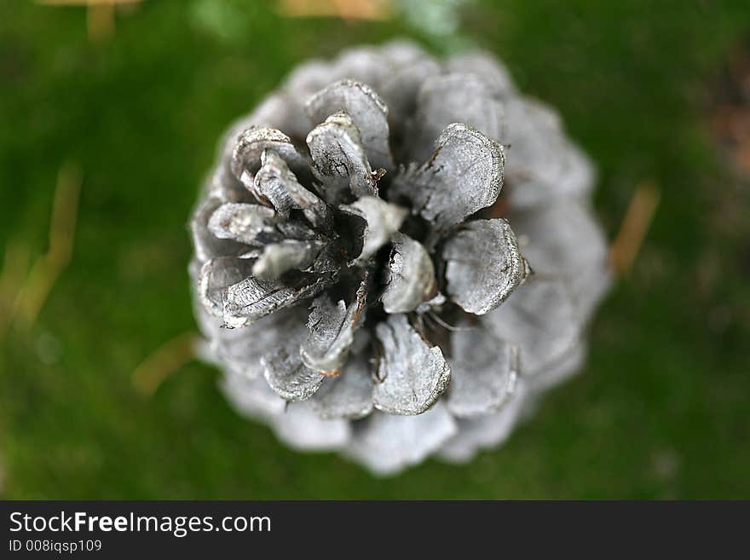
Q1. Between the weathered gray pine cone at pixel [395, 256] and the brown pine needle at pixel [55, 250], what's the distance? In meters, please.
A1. Somewhere around 0.084 meters.

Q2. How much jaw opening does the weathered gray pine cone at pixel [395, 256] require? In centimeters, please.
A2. About 5.2 centimeters across.

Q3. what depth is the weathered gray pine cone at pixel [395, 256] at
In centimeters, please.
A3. Roughly 11.9 centimeters.

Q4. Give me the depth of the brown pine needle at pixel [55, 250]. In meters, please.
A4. 0.181 meters from the camera.

